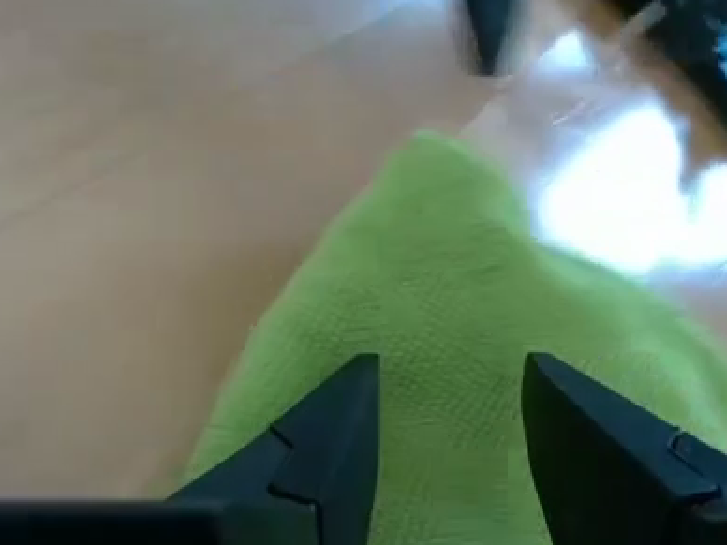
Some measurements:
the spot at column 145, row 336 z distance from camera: 12 centimeters.
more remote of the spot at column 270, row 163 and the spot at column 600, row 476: The spot at column 270, row 163.
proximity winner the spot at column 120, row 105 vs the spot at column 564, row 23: The spot at column 120, row 105.
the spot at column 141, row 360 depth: 12 centimeters.
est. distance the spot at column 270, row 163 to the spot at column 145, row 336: 6 centimeters.
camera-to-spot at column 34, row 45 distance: 14 centimeters.
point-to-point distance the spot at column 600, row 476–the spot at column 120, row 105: 13 centimeters.
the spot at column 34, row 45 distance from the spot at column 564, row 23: 27 centimeters.
